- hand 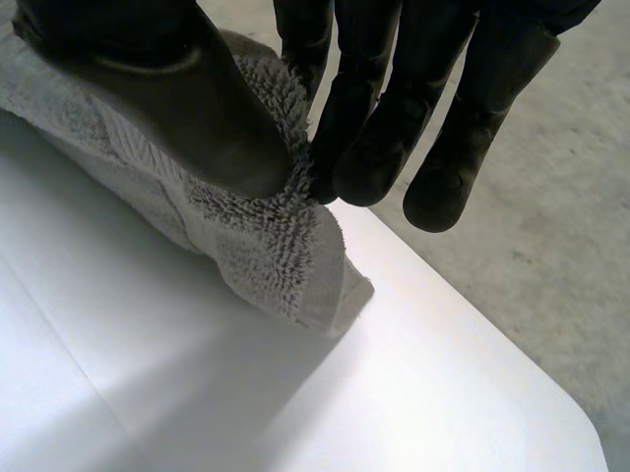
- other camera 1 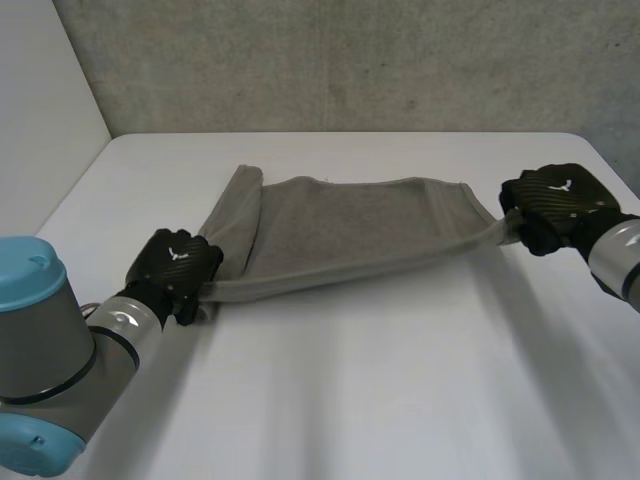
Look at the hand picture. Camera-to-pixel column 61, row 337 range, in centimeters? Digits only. 20.9
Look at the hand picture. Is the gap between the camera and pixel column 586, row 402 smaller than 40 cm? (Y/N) N
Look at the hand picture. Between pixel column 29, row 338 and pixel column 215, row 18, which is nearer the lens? pixel column 29, row 338
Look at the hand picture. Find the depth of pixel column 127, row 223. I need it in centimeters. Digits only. 28.8
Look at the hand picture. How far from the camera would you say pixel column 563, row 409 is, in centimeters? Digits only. 53.4
